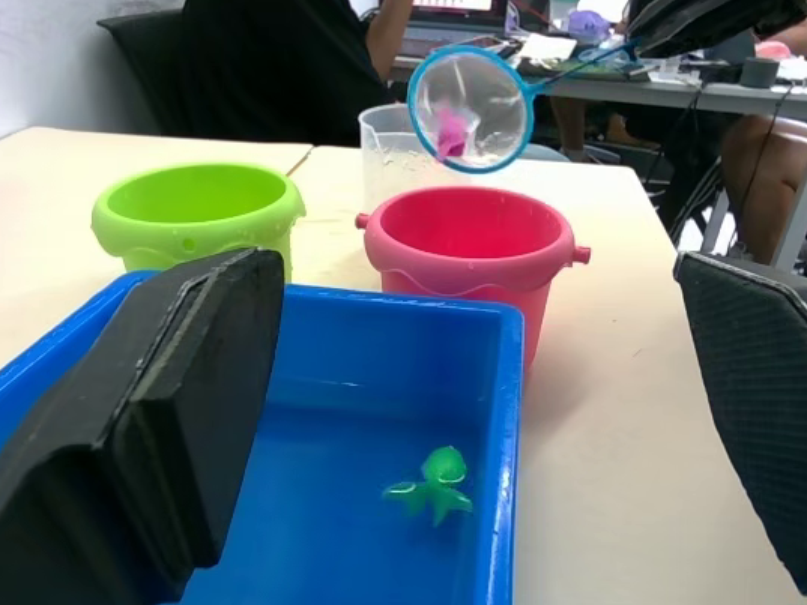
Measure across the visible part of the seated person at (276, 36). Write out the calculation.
Real size ≈ 36.2 cm
Endpoints: (178, 31), (400, 44)
Apparent size = √((400 - 178)² + (44 - 31)²) = 222 px
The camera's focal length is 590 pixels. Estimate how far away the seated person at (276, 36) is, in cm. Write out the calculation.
Distance = focal length · real size / apparent size = 590 · 36.2 / 222 = 96.2 cm
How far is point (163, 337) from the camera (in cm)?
6.3
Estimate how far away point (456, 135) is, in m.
0.372
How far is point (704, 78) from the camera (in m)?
1.151
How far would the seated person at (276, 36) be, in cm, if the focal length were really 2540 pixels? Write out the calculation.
Distance = focal length · real size / apparent size = 2540 · 36.2 / 222 = 414.2 cm
